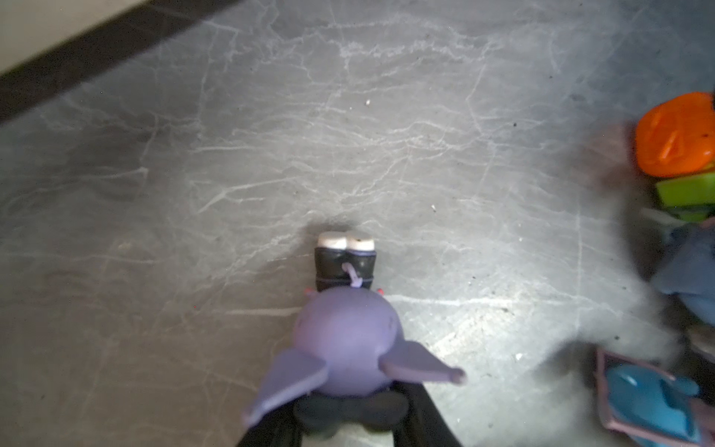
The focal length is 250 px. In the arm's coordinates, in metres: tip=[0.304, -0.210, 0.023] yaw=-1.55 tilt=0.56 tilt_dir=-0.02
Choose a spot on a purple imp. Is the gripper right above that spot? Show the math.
Purple imp: at (346, 345)
Spot straight below the gripper: (346, 364)
Error right in the picture ≈ -0.001 m
Error up in the picture ≈ 0.015 m
Picture right, in the arm's axes = (cos(yaw), sin(yaw)) = (cos(-1.55), sin(-1.55)) = (0.021, -1.000)
Picture up, in the arm's axes = (-sin(yaw), cos(yaw)) = (1.000, 0.021)
Move = error right * picture right + error up * picture up = -0.001 * (0.021, -1.000) + 0.015 * (1.000, 0.021) = (0.015, 0.001) m
Goal = tip + move = (0.304, -0.210) + (0.015, 0.001) = (0.319, -0.209) m
Length of the move = sqrt(0.015^2 + 0.001^2) = 0.015 m
Lined up (within 0.02 m)? 0.015 < 0.02, so yes
